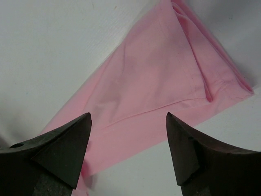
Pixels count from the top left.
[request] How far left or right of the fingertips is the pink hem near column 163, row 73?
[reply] right: 4.6 cm
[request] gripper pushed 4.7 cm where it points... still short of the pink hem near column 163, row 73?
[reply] yes
